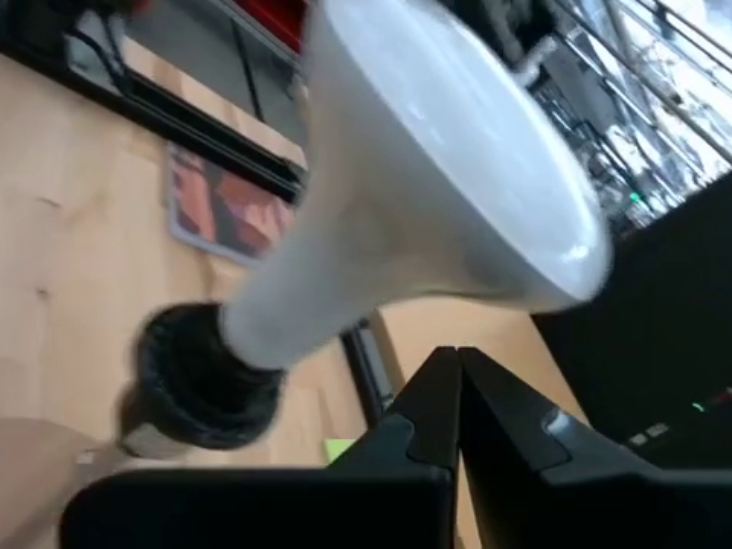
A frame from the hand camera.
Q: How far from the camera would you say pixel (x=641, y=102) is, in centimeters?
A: roughly 441.3 cm
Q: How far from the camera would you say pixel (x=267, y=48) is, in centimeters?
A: roughly 327.9 cm
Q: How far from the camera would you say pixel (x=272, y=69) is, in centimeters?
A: roughly 324.1 cm
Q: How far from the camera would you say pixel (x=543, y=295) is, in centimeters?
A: roughly 9.7 cm
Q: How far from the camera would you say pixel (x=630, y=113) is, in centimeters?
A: roughly 449.2 cm
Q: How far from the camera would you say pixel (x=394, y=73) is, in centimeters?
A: roughly 9.4 cm
